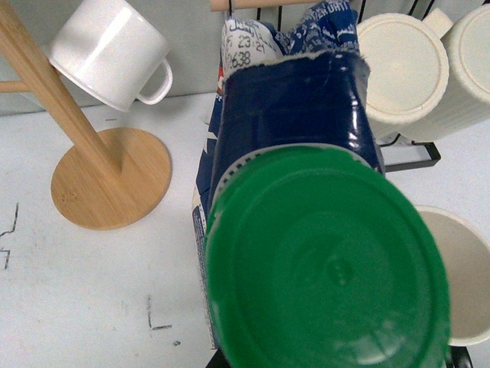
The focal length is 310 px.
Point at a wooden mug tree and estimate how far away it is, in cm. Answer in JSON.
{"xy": [111, 178], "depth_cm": 31.8}
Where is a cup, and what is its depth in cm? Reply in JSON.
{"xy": [108, 49], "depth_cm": 21.2}
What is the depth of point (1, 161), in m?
0.355
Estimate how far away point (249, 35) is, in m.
0.073
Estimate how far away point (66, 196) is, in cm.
31.5
